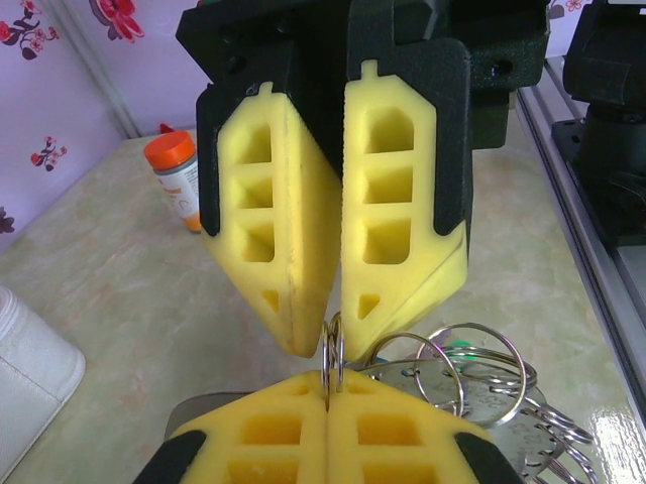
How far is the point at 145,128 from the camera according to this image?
2.721 ft

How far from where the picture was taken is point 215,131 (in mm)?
100

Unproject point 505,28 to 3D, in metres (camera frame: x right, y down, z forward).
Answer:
(0.048, -0.056, 0.103)

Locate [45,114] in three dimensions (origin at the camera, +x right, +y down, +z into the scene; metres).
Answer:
(-0.467, -0.214, 0.661)

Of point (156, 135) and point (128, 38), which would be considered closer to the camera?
point (128, 38)

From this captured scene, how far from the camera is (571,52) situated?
1.024 ft

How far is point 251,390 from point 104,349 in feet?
0.542

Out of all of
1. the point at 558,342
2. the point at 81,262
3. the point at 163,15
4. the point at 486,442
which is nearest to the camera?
the point at 486,442

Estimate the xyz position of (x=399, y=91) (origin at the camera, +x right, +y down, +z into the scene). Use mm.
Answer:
(16, -32, 83)

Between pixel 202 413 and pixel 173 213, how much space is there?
1.004 ft

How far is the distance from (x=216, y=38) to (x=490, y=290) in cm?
27.8

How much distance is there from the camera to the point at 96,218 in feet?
1.864

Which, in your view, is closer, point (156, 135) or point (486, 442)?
point (486, 442)

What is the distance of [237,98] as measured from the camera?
98 mm

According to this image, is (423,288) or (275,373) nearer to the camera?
(423,288)

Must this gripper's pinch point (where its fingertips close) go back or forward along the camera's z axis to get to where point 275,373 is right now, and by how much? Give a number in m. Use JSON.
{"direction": "forward", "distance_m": 0.208}

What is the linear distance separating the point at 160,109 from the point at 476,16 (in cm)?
80.5

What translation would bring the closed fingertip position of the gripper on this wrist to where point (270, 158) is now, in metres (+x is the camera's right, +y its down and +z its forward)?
(-0.015, -0.052, 0.011)

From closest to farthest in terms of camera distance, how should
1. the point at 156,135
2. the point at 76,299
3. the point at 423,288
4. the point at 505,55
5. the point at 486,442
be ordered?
the point at 486,442 → the point at 423,288 → the point at 505,55 → the point at 76,299 → the point at 156,135

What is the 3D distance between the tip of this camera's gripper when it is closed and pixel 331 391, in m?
0.017

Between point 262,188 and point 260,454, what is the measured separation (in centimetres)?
6.1

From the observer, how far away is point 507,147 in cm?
45.4

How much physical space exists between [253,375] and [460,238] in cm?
26.3

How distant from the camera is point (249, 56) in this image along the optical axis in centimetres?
10.3

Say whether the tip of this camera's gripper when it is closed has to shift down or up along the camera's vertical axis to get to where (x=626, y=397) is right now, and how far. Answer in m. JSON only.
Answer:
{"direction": "down", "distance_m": 0.063}

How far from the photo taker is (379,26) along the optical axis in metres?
0.085

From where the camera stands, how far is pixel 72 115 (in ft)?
2.320
